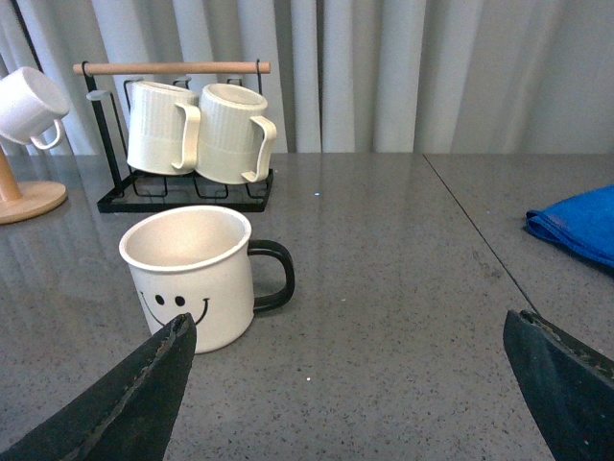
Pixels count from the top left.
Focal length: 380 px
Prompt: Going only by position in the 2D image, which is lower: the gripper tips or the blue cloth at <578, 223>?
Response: In the 2D image, the gripper tips appear lower than the blue cloth at <578, 223>.

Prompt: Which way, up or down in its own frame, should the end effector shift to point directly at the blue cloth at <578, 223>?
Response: Shift down.

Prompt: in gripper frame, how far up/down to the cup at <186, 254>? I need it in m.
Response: Shift 0.109 m down.

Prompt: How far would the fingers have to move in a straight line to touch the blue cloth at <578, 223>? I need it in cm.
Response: 44.1 cm from the fingertips.

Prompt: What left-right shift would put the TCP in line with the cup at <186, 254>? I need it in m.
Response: It's 0.113 m to the left.

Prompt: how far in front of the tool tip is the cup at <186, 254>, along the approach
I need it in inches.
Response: I'd say 7.9 in.

